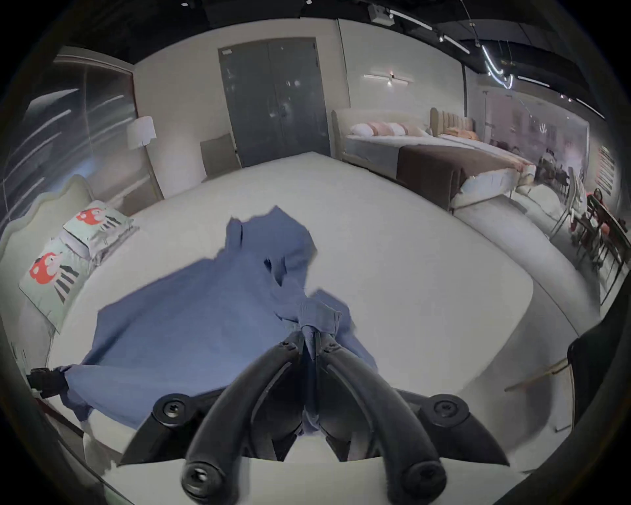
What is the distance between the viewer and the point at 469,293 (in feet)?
0.77

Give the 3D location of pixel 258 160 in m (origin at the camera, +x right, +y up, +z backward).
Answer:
(-0.856, 1.404, -2.510)

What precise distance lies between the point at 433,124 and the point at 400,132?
1559 mm

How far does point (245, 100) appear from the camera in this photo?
191.5 cm

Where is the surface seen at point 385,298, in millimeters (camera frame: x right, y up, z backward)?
(103, -66, -256)

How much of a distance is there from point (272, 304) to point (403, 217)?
0.36 meters

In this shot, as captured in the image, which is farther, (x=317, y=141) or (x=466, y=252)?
(x=317, y=141)

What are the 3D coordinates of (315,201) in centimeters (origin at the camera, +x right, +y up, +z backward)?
(0.0, 15.7, -54.5)

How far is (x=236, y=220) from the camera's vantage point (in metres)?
0.47

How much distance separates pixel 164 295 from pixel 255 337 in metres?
0.24

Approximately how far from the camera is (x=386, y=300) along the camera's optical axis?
0.25 meters

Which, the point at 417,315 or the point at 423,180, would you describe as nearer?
the point at 417,315

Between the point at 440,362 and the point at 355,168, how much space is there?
83.1cm

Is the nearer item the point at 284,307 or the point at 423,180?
the point at 284,307

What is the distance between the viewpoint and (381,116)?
94.29 inches

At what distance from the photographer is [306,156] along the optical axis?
1218 mm

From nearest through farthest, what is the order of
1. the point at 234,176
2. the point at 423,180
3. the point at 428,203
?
the point at 428,203 → the point at 234,176 → the point at 423,180

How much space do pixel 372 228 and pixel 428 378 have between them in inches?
12.31

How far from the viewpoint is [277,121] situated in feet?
7.41

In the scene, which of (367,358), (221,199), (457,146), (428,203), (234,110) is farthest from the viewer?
(234,110)

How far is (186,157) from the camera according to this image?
2010 mm

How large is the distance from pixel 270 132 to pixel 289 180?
2217mm

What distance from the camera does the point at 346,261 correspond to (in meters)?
0.33
